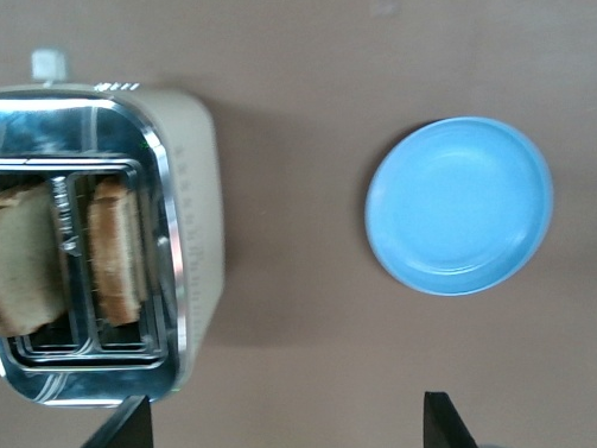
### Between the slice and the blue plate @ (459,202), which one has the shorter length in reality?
the slice

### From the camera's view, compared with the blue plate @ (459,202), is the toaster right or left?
left

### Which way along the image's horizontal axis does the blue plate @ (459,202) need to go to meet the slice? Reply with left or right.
left

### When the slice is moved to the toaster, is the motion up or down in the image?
up

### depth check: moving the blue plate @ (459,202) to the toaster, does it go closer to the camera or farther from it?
closer

